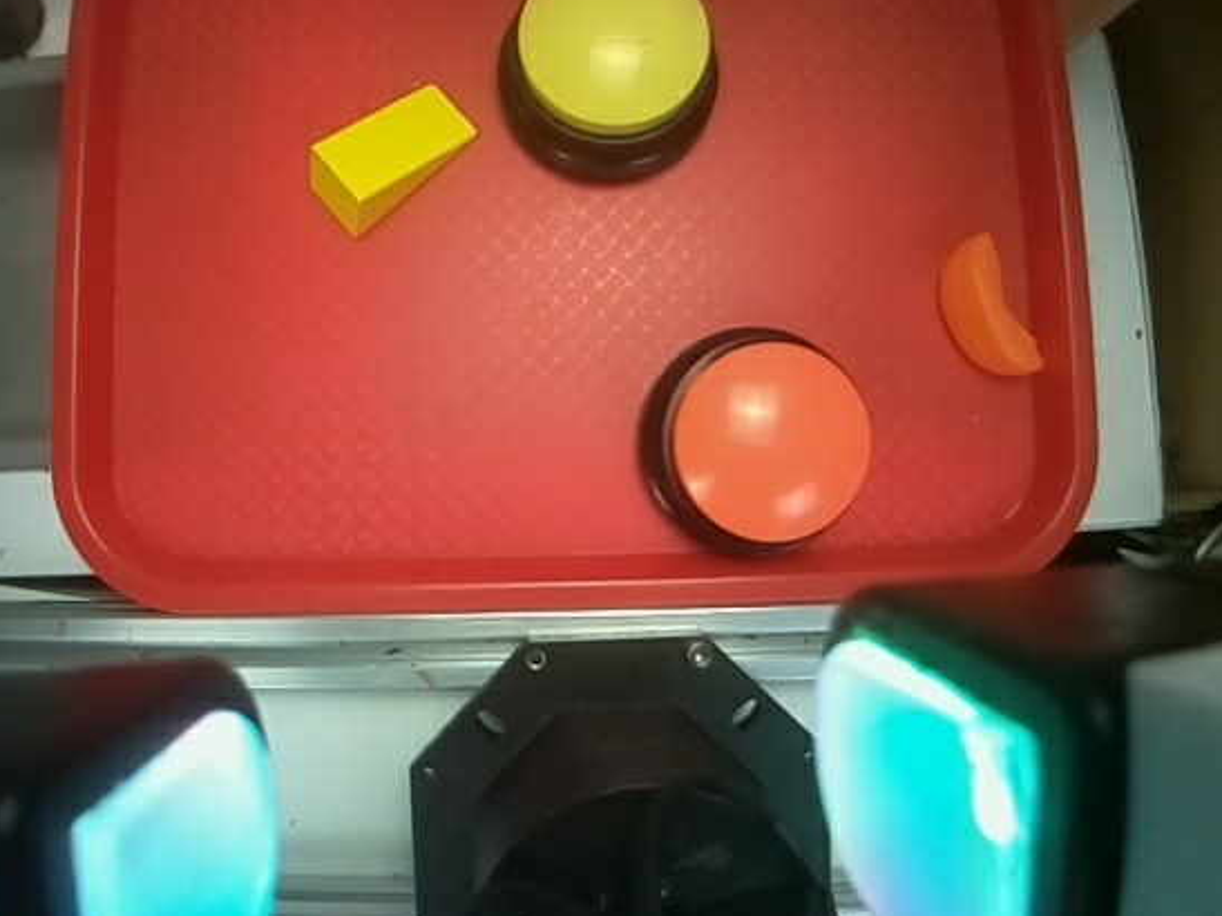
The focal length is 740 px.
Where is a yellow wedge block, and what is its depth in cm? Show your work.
Position in the image: (392, 155)
Edges: (323, 203), (448, 98)
Apparent size = sqrt((448 - 323)**2 + (203 - 98)**2) = 163 px
True size ~ 6.3 cm
Depth = focal length * true size / apparent size = 740 * 6.3 / 163 = 28.6 cm
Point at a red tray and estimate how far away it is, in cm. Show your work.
Position in the image: (191, 474)
Edges: (59, 253), (1082, 253)
Apparent size = 1082 - 59 = 1023 px
True size ~ 39.2 cm
Depth = focal length * true size / apparent size = 740 * 39.2 / 1023 = 28.4 cm
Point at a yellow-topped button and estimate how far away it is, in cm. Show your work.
Position in the image: (613, 45)
Edges: (514, 48), (711, 48)
Apparent size = 711 - 514 = 197 px
True size ~ 7.1 cm
Depth = focal length * true size / apparent size = 740 * 7.1 / 197 = 26.7 cm
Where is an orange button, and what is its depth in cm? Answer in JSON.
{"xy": [769, 441], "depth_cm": 25.2}
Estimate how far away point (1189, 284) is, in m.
0.276
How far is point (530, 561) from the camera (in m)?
0.278
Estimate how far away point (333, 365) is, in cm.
28.1
